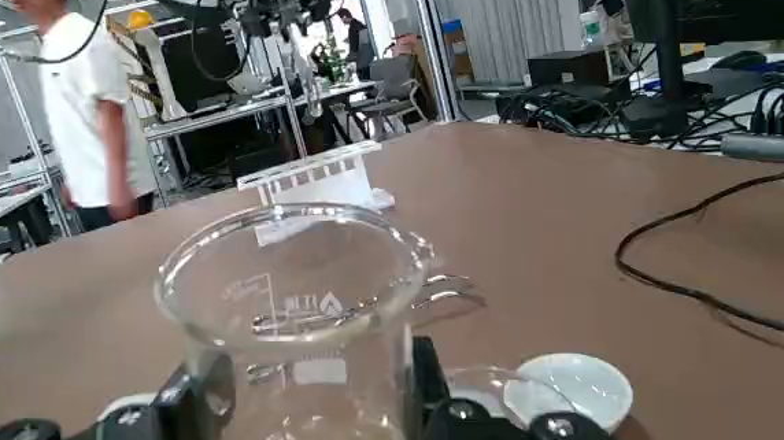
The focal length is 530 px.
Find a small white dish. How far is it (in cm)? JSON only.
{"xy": [587, 381], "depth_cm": 31.0}
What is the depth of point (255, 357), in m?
0.106
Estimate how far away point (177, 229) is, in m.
1.017
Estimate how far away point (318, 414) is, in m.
0.113
